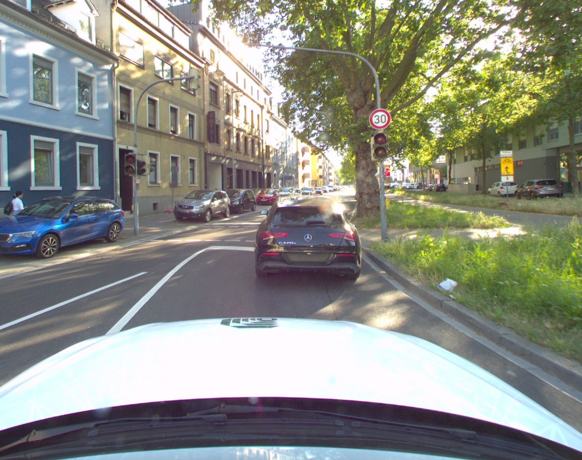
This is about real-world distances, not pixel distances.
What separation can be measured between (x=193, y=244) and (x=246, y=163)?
27274 millimetres

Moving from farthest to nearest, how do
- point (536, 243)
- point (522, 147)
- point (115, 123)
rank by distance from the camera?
point (522, 147), point (115, 123), point (536, 243)

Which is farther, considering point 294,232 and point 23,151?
point 23,151

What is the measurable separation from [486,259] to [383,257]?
2.05m

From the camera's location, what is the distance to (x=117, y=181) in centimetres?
1649

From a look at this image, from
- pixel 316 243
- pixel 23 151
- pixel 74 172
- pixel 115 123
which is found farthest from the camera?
pixel 115 123

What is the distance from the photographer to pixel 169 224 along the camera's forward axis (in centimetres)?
1545

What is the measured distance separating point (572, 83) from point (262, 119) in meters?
28.9

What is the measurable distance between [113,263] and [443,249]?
6.98 meters

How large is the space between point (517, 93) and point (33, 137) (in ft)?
97.4

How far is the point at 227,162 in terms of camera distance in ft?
101

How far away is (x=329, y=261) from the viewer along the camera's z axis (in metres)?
5.40

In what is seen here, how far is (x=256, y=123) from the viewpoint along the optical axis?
3971 cm

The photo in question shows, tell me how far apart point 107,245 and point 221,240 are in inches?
141

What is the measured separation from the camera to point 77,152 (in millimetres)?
13998

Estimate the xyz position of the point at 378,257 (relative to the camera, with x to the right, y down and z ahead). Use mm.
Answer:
(1763, 528, 7751)

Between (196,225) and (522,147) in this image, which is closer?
(196,225)

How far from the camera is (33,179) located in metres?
12.0

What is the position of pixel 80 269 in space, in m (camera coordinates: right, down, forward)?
(-4.53, 0.86, 7.04)

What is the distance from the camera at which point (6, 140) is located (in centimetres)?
1082

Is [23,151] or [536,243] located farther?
[23,151]

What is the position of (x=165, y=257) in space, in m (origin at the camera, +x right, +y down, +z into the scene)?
(-3.06, 0.65, 8.13)

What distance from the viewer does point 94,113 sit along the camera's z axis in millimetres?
14814
